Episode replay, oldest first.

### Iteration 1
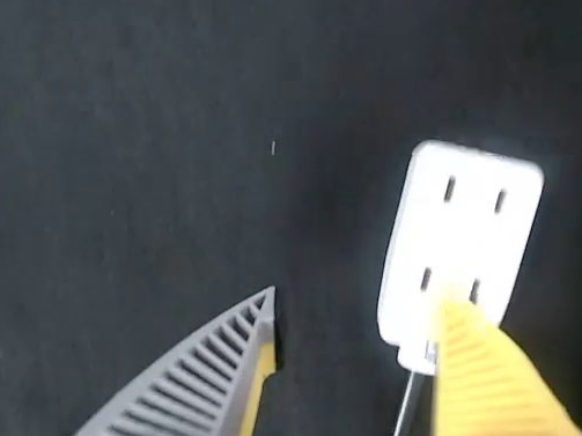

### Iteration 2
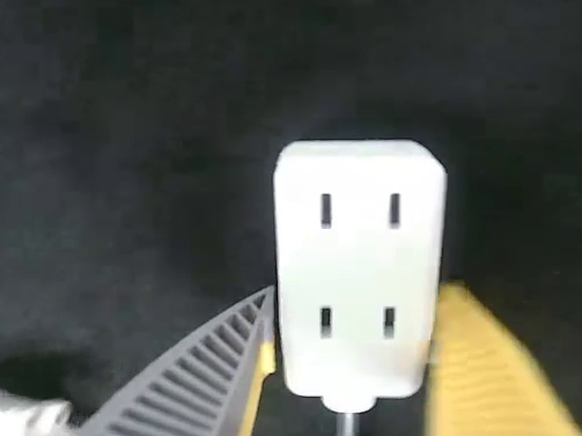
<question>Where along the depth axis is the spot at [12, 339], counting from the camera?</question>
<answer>I'd estimate 0.135 m.</answer>
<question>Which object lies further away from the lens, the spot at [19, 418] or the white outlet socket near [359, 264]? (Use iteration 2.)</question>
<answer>The spot at [19, 418], it's more distant.</answer>
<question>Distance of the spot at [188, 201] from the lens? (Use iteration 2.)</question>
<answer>Maybe 0.118 m.</answer>
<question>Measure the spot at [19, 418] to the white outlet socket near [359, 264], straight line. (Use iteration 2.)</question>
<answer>Somewhere around 0.086 m.</answer>
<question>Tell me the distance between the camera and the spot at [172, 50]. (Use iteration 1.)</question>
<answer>Depth: 0.137 m.</answer>
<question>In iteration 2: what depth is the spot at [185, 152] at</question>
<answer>It's roughly 0.114 m from the lens.</answer>
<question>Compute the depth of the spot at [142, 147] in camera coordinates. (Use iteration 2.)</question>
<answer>Looks like 0.115 m.</answer>
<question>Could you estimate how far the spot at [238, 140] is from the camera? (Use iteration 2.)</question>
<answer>Somewhere near 0.112 m.</answer>
